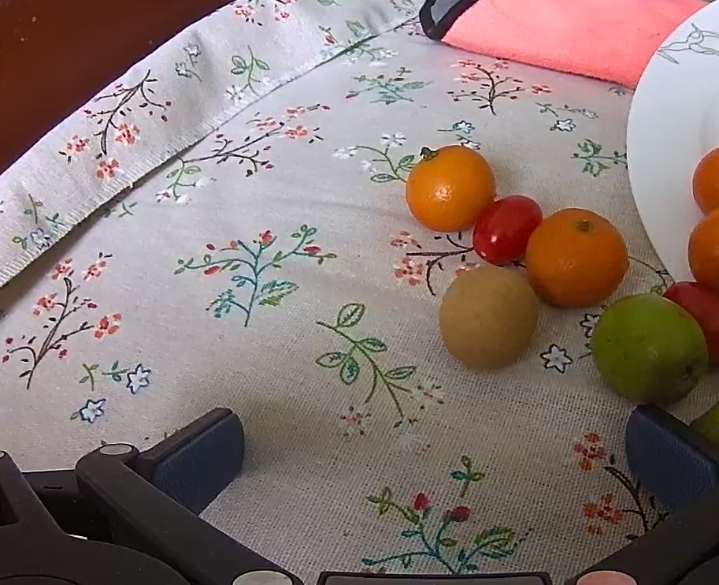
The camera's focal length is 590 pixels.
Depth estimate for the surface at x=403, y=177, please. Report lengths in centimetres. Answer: Maybe 22.8 centimetres.
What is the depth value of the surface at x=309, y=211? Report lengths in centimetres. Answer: 22.0 centimetres.
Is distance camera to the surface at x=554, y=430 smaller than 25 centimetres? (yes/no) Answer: yes
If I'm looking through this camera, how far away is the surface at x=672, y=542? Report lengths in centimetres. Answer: About 6.4 centimetres.
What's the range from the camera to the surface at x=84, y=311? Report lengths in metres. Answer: Close to 0.203 metres.
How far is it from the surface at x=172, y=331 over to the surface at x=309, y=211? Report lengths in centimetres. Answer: I get 6.8 centimetres.
